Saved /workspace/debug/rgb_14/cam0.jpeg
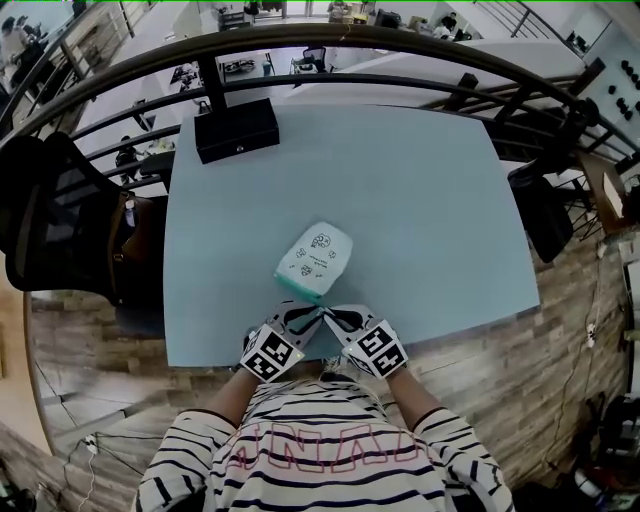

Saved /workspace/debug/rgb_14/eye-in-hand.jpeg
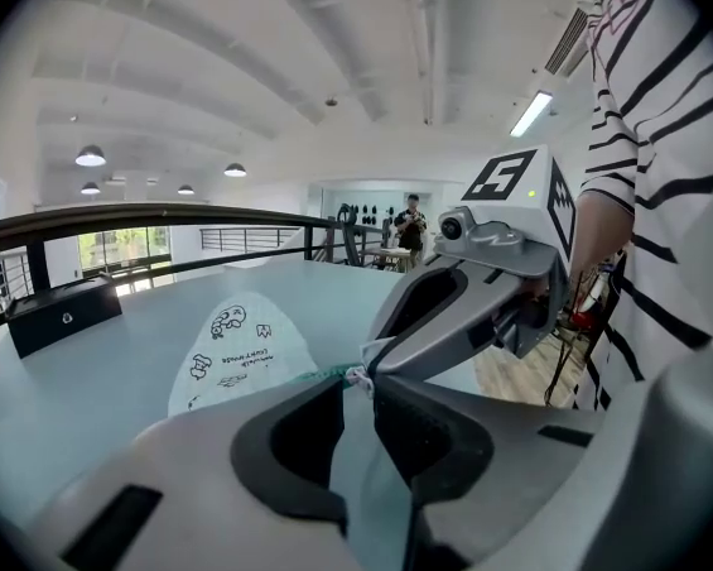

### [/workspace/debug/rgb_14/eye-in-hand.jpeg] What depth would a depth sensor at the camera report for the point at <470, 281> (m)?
0.12 metres

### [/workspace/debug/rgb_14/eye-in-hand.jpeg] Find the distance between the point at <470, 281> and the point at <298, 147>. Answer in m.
5.49 metres

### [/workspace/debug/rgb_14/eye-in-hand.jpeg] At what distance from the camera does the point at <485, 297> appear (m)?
0.10 metres

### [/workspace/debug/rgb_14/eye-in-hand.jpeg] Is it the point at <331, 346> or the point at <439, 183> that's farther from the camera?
The point at <439, 183>

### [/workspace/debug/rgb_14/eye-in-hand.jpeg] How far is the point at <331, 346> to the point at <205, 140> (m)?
6.05 metres

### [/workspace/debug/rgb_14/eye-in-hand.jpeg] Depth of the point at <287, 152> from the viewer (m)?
4.17 metres

